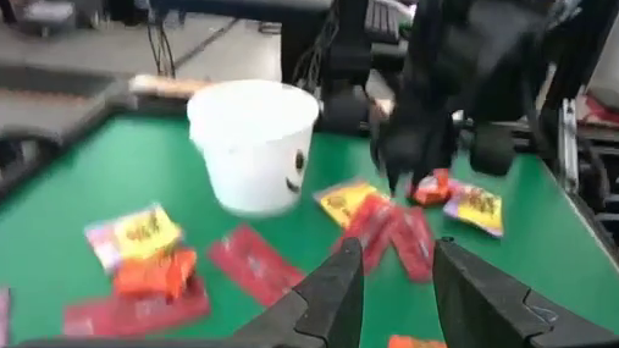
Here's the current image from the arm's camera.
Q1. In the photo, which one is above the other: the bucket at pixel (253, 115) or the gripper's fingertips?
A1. the bucket at pixel (253, 115)

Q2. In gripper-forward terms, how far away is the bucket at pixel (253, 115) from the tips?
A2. 41.6 cm

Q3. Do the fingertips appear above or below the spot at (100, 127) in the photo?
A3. below

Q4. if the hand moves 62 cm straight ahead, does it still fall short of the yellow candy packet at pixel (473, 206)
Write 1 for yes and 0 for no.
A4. 0

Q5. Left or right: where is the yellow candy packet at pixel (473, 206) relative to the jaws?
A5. right

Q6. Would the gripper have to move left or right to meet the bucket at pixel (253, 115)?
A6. left

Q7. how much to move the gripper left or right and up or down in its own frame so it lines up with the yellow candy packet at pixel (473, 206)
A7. right by 12.6 cm, down by 13.8 cm

